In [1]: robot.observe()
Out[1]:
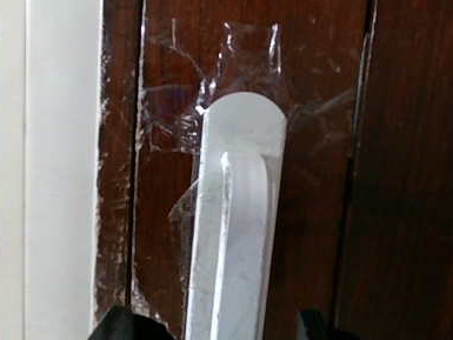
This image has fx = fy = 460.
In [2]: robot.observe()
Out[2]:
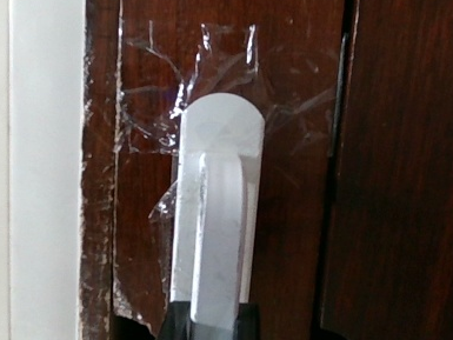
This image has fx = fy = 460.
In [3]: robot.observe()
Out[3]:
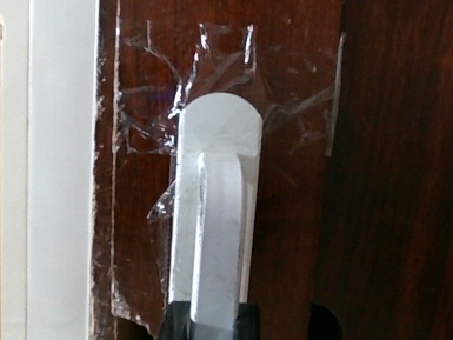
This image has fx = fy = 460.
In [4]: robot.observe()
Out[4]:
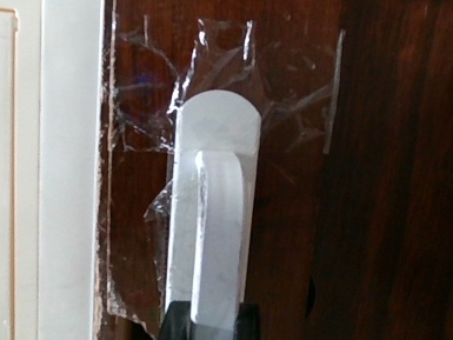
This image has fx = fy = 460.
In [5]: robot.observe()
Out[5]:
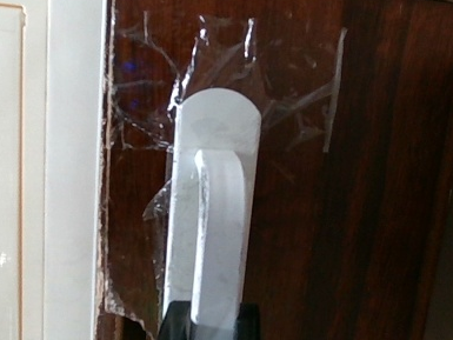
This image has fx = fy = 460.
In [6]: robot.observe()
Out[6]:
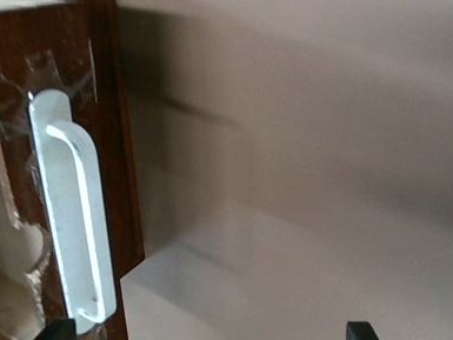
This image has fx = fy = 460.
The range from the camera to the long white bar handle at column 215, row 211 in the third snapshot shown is 5.2 in.
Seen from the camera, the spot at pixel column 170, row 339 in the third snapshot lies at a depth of 5.2 in.
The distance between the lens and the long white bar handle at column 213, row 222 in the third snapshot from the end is 5.3 in.
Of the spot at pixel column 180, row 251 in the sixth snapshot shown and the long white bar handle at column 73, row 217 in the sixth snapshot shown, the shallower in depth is the long white bar handle at column 73, row 217 in the sixth snapshot shown.
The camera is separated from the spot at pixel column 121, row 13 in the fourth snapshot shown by 6.1 in.
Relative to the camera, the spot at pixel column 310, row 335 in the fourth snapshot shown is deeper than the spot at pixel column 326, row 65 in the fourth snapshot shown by 3.8 in.
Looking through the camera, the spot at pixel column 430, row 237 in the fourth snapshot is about 10.0 in away.
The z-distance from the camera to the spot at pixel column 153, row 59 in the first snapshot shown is 6.4 in.
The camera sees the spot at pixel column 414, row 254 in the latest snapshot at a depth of 14.3 in.
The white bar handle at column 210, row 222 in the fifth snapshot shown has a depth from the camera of 5.2 in.
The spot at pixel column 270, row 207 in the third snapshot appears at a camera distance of 6.8 in.
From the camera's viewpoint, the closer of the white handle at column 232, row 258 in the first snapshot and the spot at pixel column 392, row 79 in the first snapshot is the white handle at column 232, row 258 in the first snapshot.
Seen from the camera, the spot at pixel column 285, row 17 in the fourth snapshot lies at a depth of 6.2 in.
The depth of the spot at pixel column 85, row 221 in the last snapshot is 14.1 in.
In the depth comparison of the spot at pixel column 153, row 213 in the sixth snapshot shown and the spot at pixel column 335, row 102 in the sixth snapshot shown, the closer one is the spot at pixel column 335, row 102 in the sixth snapshot shown.
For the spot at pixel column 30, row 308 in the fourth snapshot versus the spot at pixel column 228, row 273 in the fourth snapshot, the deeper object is the spot at pixel column 30, row 308 in the fourth snapshot.
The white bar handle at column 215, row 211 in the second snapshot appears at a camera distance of 5.6 in.
